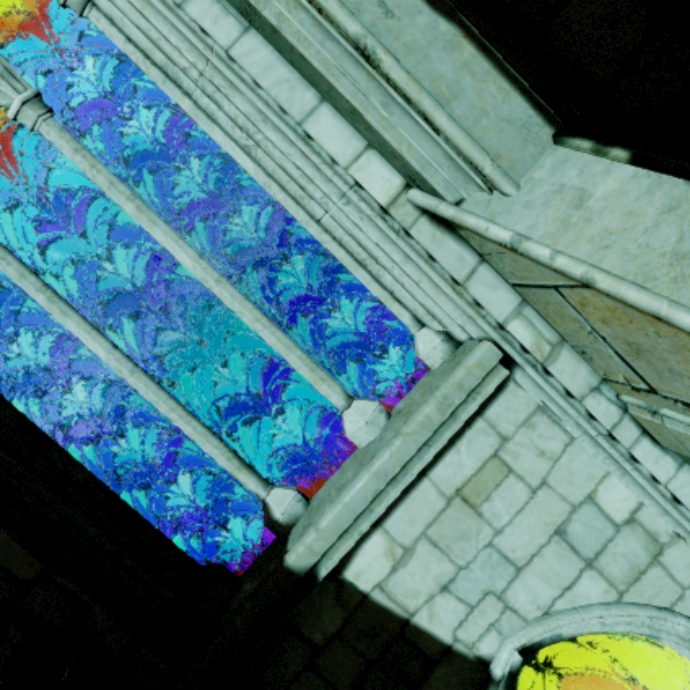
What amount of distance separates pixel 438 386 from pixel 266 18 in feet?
7.79

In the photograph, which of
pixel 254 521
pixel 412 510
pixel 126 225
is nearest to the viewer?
pixel 412 510

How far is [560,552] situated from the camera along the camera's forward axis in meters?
3.86

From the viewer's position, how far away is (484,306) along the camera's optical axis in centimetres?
336

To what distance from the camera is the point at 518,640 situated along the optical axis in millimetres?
3802

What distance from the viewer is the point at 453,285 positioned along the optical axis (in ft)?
10.7

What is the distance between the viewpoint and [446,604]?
3748 millimetres

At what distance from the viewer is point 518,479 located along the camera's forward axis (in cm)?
373

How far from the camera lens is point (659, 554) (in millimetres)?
3997

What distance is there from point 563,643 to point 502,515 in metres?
9.73

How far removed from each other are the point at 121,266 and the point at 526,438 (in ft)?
20.4

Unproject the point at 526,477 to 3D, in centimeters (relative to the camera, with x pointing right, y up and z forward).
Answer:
(120, -87, 374)

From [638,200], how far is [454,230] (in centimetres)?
104

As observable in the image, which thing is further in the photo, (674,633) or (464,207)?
(674,633)

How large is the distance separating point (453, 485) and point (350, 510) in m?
0.78

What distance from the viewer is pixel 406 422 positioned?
3.36 metres

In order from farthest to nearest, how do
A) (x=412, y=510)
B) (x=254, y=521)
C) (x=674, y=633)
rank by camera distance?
(x=254, y=521) → (x=674, y=633) → (x=412, y=510)

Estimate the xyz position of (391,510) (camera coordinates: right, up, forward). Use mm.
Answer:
(288, -1066, 3586)

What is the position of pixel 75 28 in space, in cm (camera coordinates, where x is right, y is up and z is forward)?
(-424, 499, 742)

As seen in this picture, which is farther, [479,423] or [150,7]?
[479,423]

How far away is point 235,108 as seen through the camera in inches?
122

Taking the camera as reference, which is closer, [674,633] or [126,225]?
[674,633]

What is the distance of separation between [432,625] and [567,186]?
115 inches
